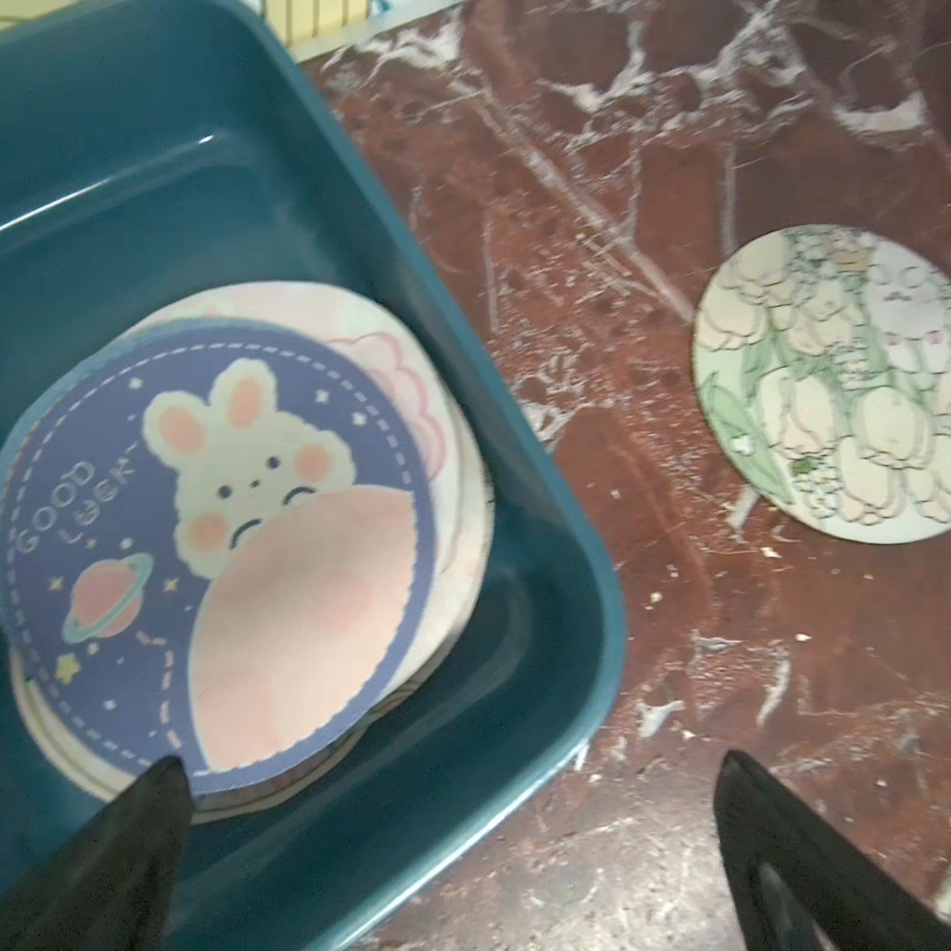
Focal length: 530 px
1. Can you tell me the distance from the gripper's fingers to the blue coaster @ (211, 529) in cm? Round it. Answer in a sentence.
That's about 16 centimeters.
